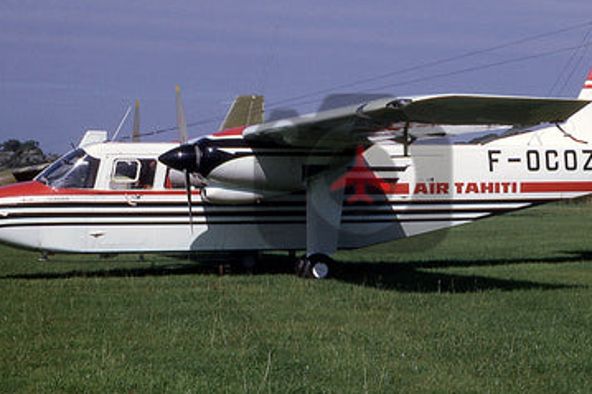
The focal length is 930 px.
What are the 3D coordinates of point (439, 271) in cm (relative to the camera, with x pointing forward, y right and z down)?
(1673, 261, 135)

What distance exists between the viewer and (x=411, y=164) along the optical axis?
664 inches

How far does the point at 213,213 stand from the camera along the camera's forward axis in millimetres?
16286

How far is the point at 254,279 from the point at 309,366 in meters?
7.38

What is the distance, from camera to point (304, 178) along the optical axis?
1550cm

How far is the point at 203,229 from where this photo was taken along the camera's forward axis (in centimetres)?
1631

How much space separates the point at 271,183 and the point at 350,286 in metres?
2.18

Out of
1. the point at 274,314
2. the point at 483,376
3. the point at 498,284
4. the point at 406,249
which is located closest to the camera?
the point at 483,376

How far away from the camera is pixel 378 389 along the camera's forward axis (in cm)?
739

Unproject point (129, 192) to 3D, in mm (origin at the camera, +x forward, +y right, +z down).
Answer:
(16092, -2840, -87)

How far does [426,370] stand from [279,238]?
8666 mm

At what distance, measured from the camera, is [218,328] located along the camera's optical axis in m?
10.3

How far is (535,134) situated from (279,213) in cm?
520

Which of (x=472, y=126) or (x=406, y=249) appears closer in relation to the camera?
(x=472, y=126)

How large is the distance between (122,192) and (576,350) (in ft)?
30.6

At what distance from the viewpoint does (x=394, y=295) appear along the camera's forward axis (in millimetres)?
13070

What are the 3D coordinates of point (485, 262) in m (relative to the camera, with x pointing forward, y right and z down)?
(18.07, 3.74, 1.30)

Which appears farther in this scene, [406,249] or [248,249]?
[406,249]

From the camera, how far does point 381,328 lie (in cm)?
1017

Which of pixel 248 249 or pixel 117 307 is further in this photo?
pixel 248 249

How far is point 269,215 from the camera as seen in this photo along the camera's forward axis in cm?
1647

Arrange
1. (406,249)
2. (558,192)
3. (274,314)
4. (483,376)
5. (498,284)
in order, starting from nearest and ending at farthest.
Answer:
(483,376), (274,314), (498,284), (558,192), (406,249)

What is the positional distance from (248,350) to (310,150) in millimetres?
6686
